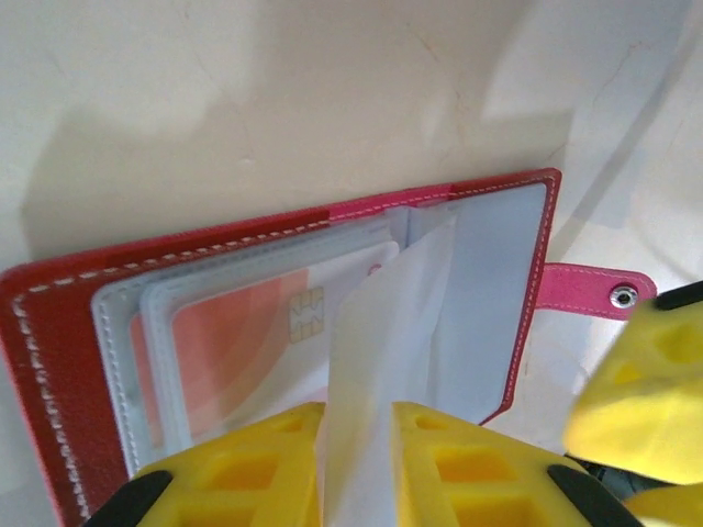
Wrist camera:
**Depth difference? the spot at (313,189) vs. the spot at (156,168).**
0.022 metres

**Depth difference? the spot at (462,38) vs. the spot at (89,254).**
0.041 metres

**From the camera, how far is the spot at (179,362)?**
0.075 metres

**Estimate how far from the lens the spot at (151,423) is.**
0.076 metres

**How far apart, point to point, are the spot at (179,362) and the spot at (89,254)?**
0.023 metres

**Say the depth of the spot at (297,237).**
0.087 metres

